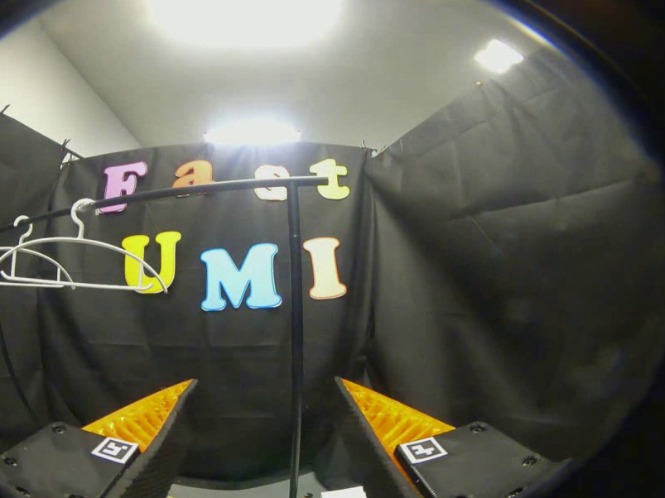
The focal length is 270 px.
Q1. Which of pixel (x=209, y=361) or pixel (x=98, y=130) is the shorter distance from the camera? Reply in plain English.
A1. For pixel (x=209, y=361) versus pixel (x=98, y=130), closer to the camera is pixel (x=209, y=361).

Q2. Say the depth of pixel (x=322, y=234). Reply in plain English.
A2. From the lens, pixel (x=322, y=234) is about 4ft away.

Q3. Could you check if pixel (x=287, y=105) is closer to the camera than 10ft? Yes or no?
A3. yes

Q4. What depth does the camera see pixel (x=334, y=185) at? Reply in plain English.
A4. Seen from the camera, pixel (x=334, y=185) lies at a depth of 4ft.

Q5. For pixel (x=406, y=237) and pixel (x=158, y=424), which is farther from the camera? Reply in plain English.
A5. Given pixel (x=406, y=237) and pixel (x=158, y=424), the farther one from the lens is pixel (x=406, y=237).

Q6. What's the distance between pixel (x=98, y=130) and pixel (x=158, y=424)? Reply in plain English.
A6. Measured point to point, pixel (x=98, y=130) and pixel (x=158, y=424) are 10ft apart.

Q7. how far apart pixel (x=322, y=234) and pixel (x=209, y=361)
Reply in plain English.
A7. In the real scene, pixel (x=322, y=234) and pixel (x=209, y=361) are separated by 3ft, point to point.

